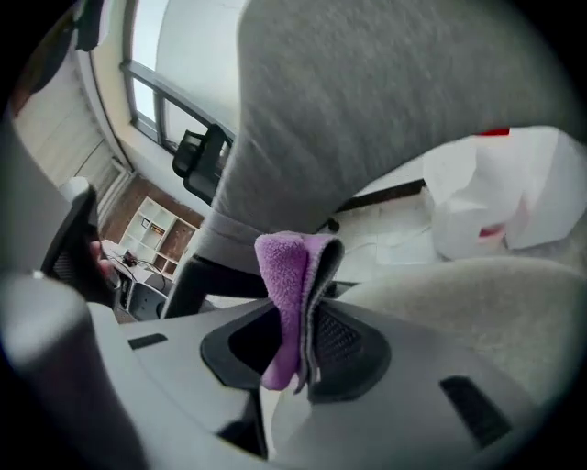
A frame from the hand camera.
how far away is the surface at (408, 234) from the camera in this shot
0.553 meters
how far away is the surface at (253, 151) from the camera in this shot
0.115 meters
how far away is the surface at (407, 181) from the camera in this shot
0.592 meters
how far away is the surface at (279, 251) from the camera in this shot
0.087 meters
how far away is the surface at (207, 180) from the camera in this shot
0.804 meters
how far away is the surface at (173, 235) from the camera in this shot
1.979 meters
